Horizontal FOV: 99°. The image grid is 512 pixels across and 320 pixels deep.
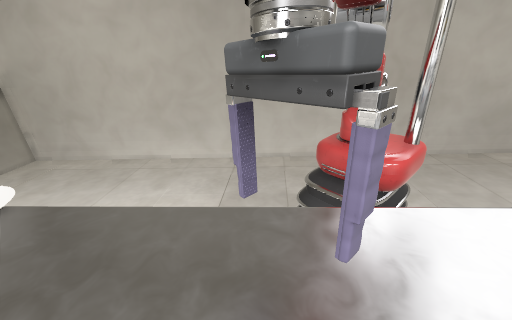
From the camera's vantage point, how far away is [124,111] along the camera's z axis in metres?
2.801

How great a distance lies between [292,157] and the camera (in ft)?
9.355

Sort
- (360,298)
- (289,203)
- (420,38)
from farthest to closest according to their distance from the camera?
1. (420,38)
2. (289,203)
3. (360,298)

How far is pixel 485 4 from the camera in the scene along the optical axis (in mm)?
2114

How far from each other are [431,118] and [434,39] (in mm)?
2422

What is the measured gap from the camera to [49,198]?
2.200 m

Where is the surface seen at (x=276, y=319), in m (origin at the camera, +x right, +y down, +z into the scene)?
(0.023, 0.183, 0.252)

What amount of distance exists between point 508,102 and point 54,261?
3837 mm

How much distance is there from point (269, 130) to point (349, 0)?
7.828ft

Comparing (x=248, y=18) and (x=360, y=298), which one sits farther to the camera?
(x=248, y=18)

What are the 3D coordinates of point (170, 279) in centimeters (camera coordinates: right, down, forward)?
(-11.9, 16.6, 30.7)

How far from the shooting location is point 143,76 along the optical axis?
2611mm

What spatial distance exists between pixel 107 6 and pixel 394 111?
3.197 metres

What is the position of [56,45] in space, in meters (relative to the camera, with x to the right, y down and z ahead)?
(-2.299, -1.319, 2.541)

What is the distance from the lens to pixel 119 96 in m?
2.728

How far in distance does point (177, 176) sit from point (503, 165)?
3.564m

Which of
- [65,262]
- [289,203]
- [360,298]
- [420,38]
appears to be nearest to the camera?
[360,298]

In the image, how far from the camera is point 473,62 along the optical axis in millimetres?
2313

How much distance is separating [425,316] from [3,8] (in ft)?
13.507

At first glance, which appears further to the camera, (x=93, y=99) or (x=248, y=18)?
(x=93, y=99)

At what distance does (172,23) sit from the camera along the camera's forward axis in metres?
2.367

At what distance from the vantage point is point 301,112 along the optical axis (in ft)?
8.686

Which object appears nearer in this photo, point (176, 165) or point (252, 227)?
point (252, 227)
